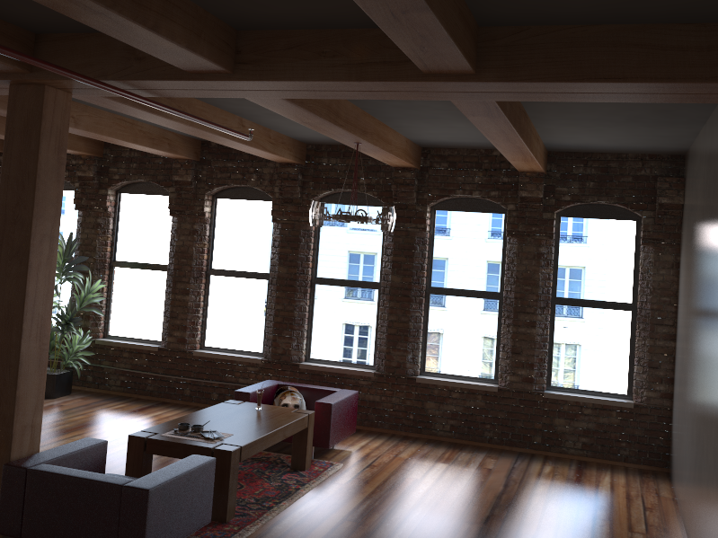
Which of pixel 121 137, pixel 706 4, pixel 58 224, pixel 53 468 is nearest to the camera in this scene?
pixel 706 4

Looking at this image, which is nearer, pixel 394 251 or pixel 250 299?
pixel 394 251

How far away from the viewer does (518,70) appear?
4.22 m

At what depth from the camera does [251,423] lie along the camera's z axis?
7.06 metres

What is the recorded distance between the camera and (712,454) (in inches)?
209

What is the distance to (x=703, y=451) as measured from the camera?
5779 mm

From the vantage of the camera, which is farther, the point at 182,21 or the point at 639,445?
the point at 639,445

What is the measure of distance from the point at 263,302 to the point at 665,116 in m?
5.57

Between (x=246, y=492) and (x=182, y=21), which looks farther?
(x=246, y=492)

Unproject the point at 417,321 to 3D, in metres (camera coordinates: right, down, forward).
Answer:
(0.69, 0.62, 9.48)

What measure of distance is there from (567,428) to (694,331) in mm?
2539

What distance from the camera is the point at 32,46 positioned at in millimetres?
5148

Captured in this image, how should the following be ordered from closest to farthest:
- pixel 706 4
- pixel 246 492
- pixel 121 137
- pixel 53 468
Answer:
pixel 706 4
pixel 53 468
pixel 246 492
pixel 121 137

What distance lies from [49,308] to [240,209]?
194 inches

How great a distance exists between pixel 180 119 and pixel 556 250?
14.8ft

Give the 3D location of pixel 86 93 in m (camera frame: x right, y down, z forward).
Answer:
(-1.92, -1.23, 5.56)

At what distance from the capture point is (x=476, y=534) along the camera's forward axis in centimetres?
629

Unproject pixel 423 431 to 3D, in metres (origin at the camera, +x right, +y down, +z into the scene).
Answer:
(0.75, 1.88, 9.40)

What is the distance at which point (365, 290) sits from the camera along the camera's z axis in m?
9.80

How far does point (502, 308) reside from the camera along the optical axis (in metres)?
9.20

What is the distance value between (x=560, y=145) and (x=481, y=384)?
9.34 ft

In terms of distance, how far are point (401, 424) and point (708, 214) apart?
462 centimetres

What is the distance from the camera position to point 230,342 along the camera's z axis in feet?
34.0
